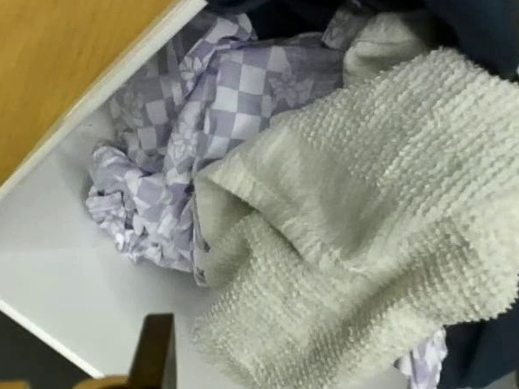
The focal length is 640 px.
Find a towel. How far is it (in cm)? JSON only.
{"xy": [379, 210], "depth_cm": 28.9}
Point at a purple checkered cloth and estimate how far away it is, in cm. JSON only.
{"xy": [201, 99], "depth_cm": 36.0}
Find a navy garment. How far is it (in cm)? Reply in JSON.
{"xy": [487, 344], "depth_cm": 37.4}
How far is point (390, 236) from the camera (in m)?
0.288
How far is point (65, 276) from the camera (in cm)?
41.4
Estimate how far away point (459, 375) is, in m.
0.397
